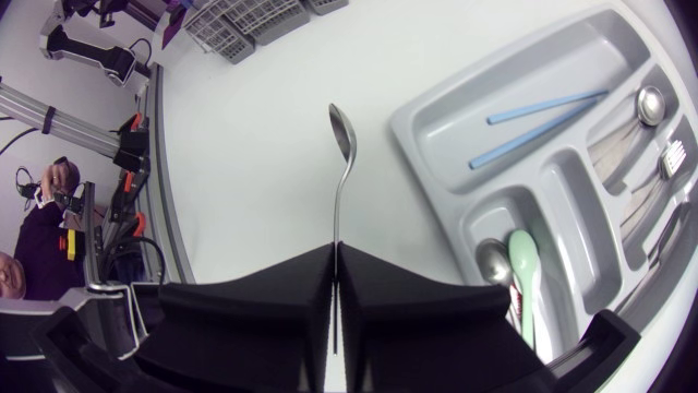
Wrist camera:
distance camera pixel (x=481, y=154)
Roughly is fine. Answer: 18 centimeters
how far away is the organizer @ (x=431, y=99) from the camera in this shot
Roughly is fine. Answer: 17 centimeters
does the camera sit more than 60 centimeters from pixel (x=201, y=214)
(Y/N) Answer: N
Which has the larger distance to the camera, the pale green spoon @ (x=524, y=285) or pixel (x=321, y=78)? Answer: Pixel (x=321, y=78)
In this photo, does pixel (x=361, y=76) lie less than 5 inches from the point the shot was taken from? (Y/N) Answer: N
